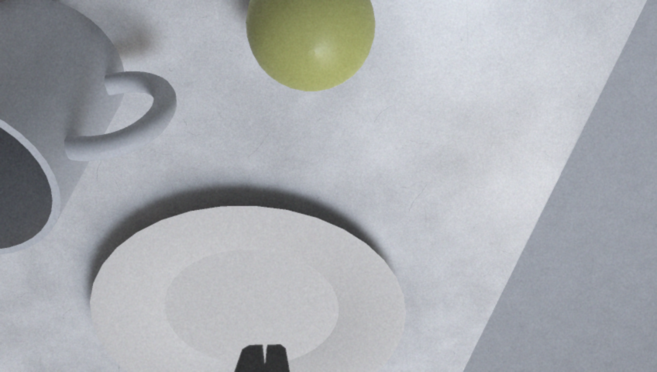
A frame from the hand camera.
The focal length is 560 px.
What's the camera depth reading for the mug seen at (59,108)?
0.220 meters
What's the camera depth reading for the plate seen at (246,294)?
0.384 meters
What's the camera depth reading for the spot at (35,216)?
0.240 meters
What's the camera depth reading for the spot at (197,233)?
0.338 meters
